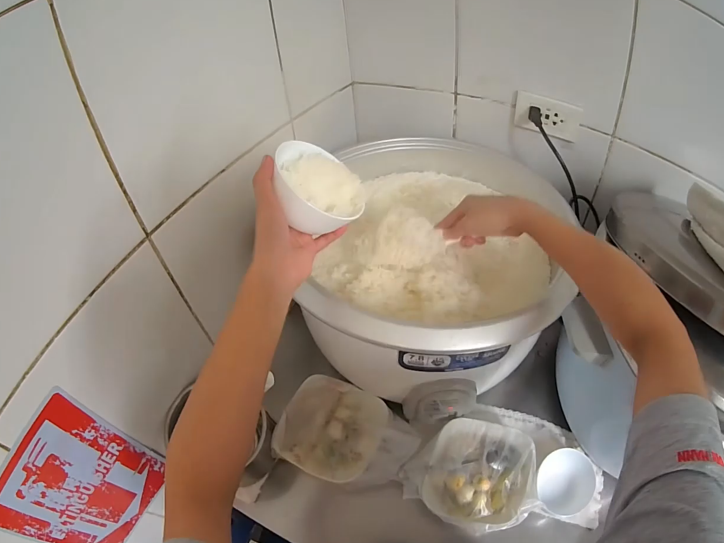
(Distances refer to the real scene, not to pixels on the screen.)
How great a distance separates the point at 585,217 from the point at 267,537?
2.874 feet

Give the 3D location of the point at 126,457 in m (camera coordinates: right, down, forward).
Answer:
(-0.335, 0.262, 0.384)

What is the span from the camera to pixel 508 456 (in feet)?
1.449

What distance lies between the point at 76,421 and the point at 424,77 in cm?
115.0

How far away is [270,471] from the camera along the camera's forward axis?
0.496 m

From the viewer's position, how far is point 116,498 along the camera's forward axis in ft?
1.206

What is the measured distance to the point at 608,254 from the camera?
277mm

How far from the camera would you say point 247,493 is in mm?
466

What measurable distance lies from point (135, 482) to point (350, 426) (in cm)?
35.4

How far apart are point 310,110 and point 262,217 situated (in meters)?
0.347

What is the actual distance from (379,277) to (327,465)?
27.3 centimetres

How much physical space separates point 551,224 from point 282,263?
27.5cm

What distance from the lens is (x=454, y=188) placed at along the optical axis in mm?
631

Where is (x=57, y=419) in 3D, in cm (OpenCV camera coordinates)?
(-34.5, 16.3, 27.4)

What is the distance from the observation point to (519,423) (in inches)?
20.67

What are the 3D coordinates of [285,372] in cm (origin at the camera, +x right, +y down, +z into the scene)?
(-15.9, 21.0, 72.0)

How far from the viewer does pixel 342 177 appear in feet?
1.248

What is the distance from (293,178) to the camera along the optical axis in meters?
0.350
